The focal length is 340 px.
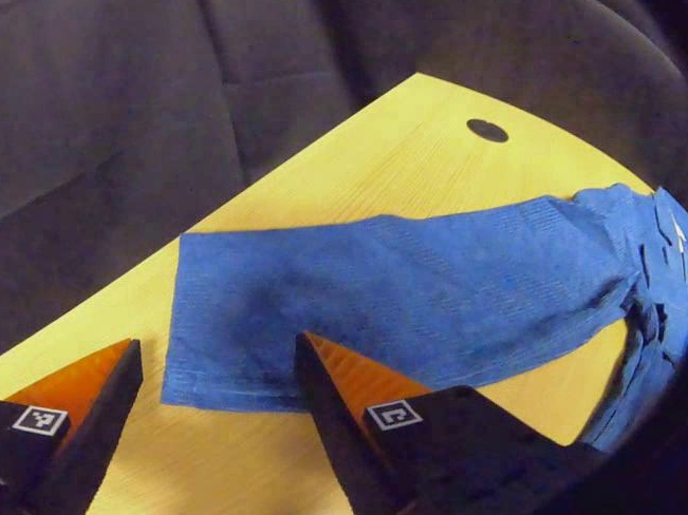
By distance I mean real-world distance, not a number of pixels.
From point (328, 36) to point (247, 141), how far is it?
0.942ft

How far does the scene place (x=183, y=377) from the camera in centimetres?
14.3

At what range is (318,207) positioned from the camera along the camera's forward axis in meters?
0.239

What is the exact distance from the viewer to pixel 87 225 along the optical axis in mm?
439

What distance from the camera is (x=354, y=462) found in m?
0.075

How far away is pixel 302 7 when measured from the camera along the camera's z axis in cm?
42.4

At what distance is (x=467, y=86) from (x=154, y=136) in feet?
1.748

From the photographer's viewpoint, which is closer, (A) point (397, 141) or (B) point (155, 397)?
(B) point (155, 397)

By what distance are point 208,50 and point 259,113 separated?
0.563 feet

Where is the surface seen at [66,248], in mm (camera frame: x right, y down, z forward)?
(-454, -6, 422)

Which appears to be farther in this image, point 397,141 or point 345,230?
point 397,141

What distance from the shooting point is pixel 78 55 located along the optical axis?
279mm

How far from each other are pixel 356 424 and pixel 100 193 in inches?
21.74

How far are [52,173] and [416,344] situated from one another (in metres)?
0.528

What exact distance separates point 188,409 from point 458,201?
24.3 centimetres

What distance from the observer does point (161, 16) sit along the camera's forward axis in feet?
1.099

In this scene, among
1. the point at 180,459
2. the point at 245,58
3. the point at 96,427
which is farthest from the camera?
the point at 245,58

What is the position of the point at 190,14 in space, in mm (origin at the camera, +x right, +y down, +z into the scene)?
(-198, -441, 365)

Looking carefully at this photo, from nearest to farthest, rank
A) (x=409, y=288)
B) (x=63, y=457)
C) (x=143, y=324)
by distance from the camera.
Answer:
(x=63, y=457) → (x=143, y=324) → (x=409, y=288)

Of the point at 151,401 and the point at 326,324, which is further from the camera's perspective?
the point at 326,324

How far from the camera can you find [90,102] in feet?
1.107

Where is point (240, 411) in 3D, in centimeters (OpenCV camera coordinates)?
(-4.1, 8.3, 13.9)

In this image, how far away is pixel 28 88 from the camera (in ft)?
0.806
